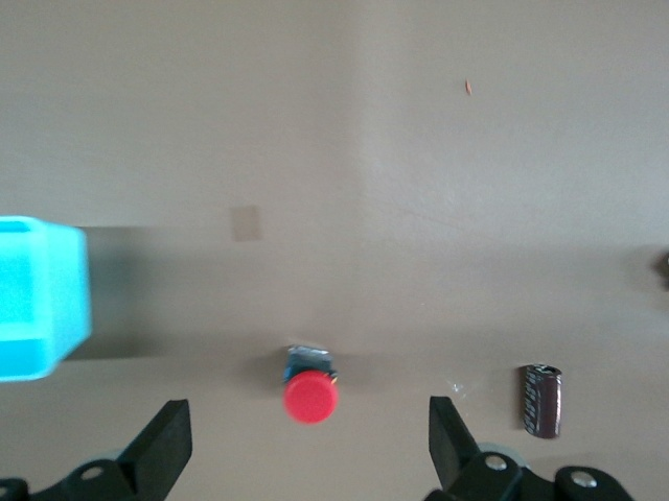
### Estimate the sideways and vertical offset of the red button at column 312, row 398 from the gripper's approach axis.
0.8 centimetres to the left, 5.1 centimetres down

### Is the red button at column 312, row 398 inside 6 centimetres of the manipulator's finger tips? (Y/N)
N

